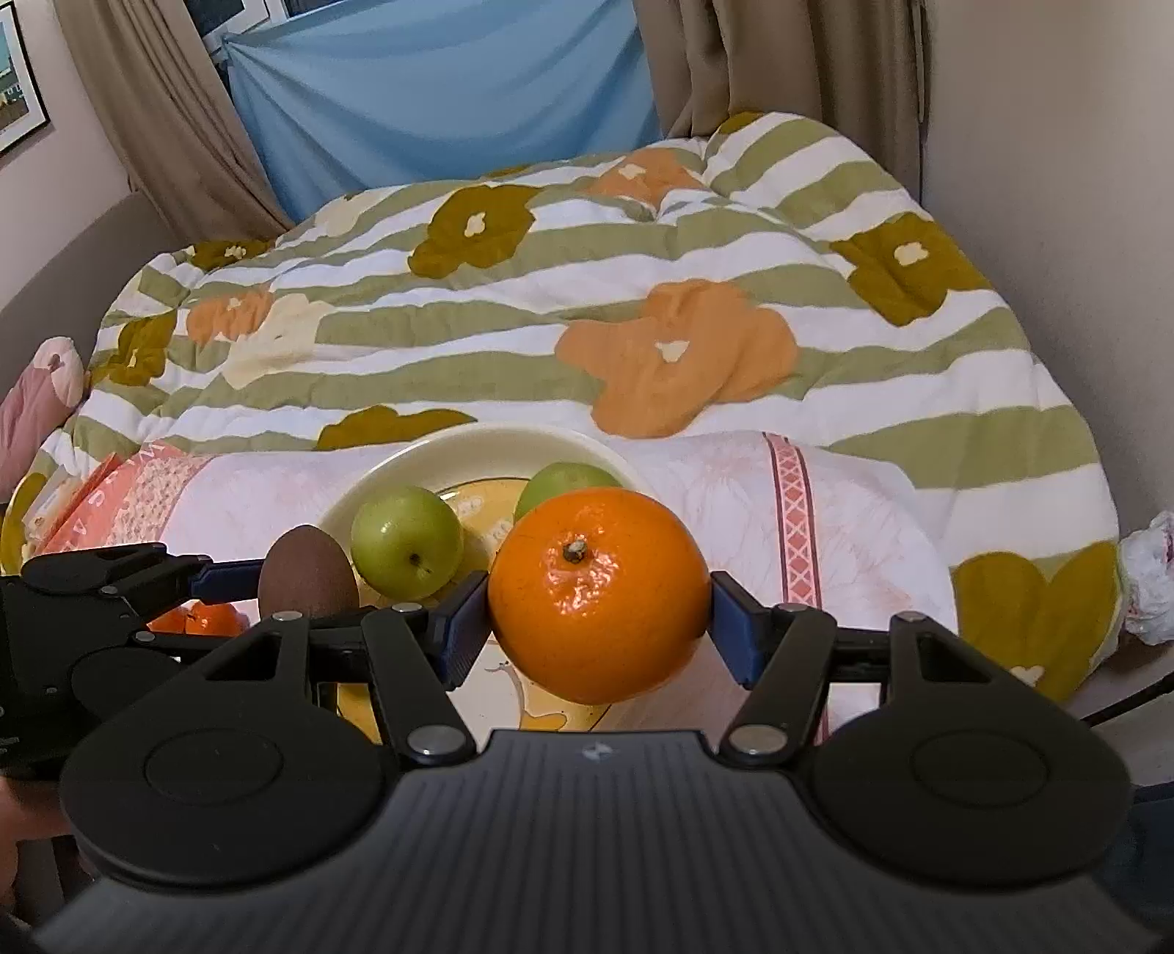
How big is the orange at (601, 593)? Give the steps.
Actual size ~ 5.1 cm
Edge pixels: (504, 652), (693, 539)
Apparent size = sqrt((693 - 504)**2 + (652 - 539)**2) = 220 px
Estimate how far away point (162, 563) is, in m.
0.177
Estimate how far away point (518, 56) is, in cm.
106.9
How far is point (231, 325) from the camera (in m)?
0.894
